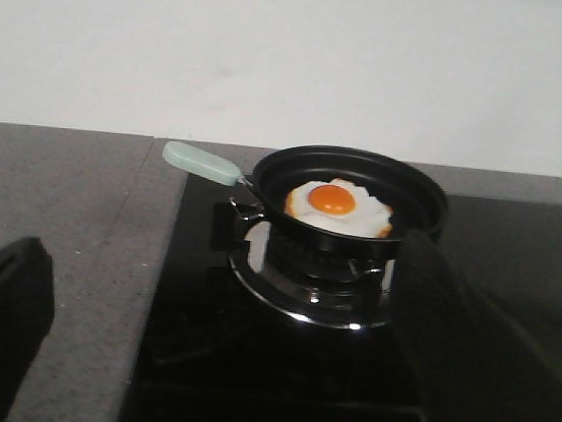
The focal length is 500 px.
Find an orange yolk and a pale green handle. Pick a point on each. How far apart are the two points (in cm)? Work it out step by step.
Orange yolk: pixel (330, 199), depth ≈ 42.3 cm
Pale green handle: pixel (181, 155), depth ≈ 38.5 cm
Gap across the image ≈ 12.8 cm
Depth gap = 42.3 - 38.5 = 3.8 cm
Distance = √(gap across the image² + depth gap²) = √(12.8² + 3.8²) = 13.4 cm
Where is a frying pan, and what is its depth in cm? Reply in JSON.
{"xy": [416, 199], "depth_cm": 44.9}
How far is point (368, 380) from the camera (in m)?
0.350
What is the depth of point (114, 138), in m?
0.695
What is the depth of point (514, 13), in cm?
62.3
